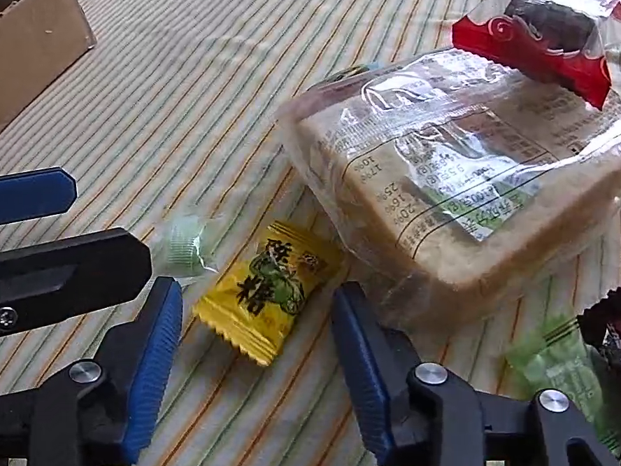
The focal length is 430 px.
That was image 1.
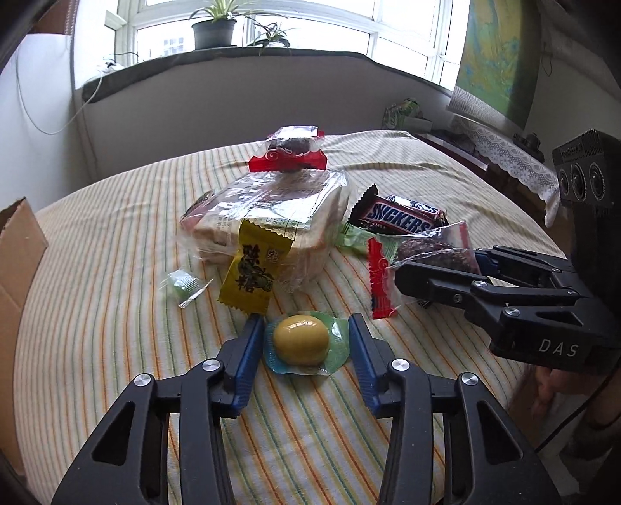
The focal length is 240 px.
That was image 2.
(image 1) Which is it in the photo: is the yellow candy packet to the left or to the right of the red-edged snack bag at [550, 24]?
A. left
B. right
A
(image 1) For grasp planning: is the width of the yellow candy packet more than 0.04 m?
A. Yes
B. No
B
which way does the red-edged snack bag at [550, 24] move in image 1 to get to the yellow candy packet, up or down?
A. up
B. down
B
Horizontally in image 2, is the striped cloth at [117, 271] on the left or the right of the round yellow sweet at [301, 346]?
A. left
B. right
A
